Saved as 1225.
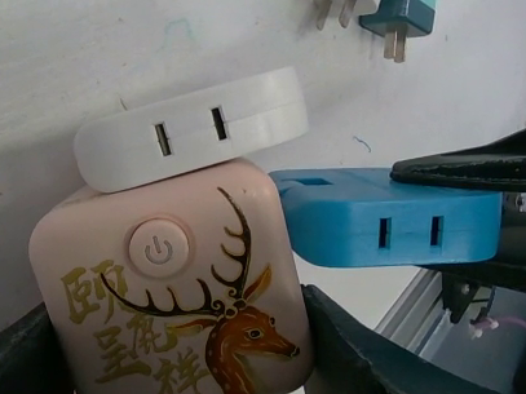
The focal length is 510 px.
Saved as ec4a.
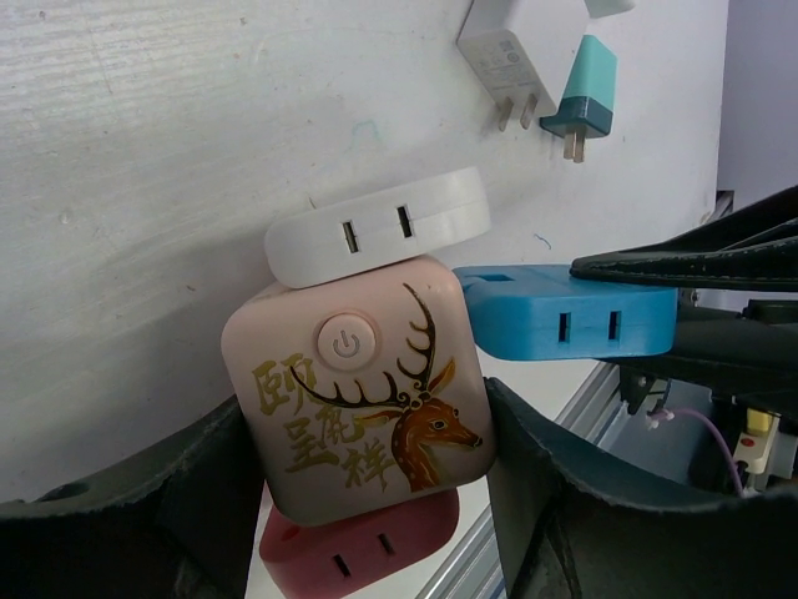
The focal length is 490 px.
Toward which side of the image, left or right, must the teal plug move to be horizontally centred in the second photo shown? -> left
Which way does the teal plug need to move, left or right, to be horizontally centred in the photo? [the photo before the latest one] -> left
